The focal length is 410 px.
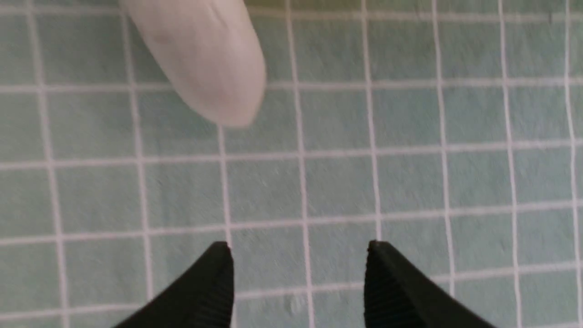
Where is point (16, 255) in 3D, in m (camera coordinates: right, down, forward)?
(-0.151, 0.047, 0.225)

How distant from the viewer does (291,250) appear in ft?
0.822

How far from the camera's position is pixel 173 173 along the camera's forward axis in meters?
0.238

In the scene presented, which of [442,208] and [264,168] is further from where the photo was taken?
[442,208]

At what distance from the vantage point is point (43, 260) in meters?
0.227

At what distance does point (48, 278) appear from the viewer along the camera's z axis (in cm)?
22.8

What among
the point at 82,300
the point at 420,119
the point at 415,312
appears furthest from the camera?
the point at 420,119

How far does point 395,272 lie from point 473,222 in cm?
20.0

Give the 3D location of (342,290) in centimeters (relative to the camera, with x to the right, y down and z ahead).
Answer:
(3.1, 7.6, 25.6)

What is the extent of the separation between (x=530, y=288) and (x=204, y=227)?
22.0 cm

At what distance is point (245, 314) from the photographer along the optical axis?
0.808ft

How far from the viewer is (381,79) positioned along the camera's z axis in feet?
0.847

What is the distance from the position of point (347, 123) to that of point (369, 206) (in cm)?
5.4

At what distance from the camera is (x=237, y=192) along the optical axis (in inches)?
9.61

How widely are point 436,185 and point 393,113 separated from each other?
5.4 cm

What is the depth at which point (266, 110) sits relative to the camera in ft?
0.806

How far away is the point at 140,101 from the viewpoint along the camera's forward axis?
234mm

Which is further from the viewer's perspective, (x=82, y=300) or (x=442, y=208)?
(x=442, y=208)

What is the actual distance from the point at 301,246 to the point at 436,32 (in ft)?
0.527

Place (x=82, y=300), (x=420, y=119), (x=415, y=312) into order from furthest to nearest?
(x=420, y=119) > (x=82, y=300) > (x=415, y=312)

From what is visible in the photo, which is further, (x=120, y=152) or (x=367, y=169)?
(x=367, y=169)

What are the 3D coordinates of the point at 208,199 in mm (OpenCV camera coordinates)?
(-50, 18, 241)

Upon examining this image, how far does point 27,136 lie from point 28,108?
15mm
